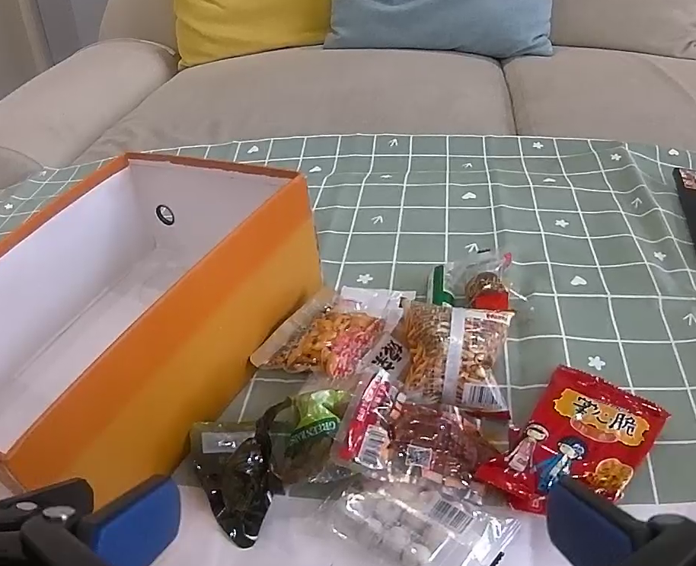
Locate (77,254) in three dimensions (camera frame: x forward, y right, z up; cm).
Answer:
(50.4, -25.9, 3.2)

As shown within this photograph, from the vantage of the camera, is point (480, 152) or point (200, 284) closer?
point (200, 284)

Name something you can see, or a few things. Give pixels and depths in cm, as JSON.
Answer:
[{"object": "dark vacuum pack", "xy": [237, 481], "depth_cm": 32.6}, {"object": "green pack", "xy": [314, 428], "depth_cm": 34.0}, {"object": "red packet", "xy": [584, 443], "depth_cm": 31.9}, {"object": "small round snack", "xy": [485, 287], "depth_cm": 44.0}, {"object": "beige sofa", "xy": [641, 93], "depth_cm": 81.7}, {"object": "green checked cloth", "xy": [527, 199], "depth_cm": 60.2}]

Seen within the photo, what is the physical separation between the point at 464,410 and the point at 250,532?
15.9cm

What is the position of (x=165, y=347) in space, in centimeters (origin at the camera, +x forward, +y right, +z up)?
(34.1, -11.3, -3.8)

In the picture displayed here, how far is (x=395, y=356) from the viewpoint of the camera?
16.35 inches

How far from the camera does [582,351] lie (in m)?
0.415

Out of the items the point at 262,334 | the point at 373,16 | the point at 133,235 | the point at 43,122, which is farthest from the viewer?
the point at 373,16

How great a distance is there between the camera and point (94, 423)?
29.6 centimetres

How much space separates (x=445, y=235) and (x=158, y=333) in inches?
12.63

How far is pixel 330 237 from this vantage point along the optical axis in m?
0.580

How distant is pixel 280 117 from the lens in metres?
0.848

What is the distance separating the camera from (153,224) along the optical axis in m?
0.572

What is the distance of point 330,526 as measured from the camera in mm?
326

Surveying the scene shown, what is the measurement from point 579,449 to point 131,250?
0.462m

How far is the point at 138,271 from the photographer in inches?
22.17

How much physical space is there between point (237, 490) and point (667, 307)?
0.381 metres
